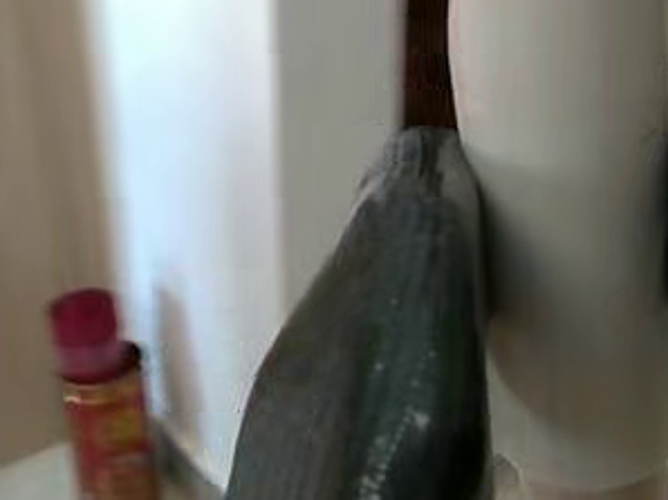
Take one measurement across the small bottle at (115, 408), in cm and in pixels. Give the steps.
Real span ~ 8.7 cm
Edge pixels: (67, 417), (144, 404)
Span in pixels = sqrt((144 - 67)**2 + (417 - 404)**2) = 78 px
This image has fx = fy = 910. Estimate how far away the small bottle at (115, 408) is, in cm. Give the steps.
Depth = focal length * real span / span in pixels = 910 * 8.7 / 78 = 101.5 cm
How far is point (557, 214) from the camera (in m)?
0.084
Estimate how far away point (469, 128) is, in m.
0.085
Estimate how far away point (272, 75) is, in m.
0.860
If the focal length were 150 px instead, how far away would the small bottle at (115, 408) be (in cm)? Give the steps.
Depth = focal length * real span / span in pixels = 150 * 8.7 / 78 = 16.7 cm
